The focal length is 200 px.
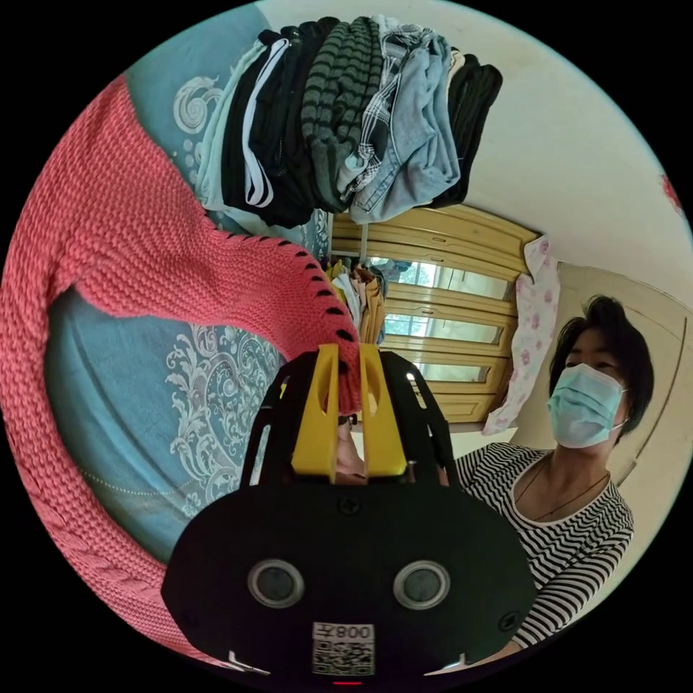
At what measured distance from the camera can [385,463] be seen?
64 mm

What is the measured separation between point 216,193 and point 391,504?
0.308 metres

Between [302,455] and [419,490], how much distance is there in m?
0.040

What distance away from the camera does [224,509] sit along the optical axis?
4.3cm

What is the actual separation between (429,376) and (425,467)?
163.9 cm

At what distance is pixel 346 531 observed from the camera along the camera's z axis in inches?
1.62

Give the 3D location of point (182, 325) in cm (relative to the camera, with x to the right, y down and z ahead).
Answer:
(-19.9, -3.2, 19.2)

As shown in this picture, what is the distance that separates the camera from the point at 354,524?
0.140 ft

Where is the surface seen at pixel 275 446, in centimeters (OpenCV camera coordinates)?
(-2.7, 3.4, 6.7)

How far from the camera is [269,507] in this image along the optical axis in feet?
0.149

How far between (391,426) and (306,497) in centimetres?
4.1

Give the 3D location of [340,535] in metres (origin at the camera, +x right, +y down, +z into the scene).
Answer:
(-0.002, 0.047, 0.040)

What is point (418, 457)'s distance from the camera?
64mm

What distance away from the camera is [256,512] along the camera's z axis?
0.043 metres

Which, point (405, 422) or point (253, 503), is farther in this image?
point (405, 422)

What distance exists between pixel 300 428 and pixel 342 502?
33 millimetres

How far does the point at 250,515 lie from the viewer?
4.2cm

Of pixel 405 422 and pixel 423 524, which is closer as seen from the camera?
pixel 423 524

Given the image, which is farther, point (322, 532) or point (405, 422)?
point (405, 422)

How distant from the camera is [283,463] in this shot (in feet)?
0.204

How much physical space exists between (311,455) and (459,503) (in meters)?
0.051
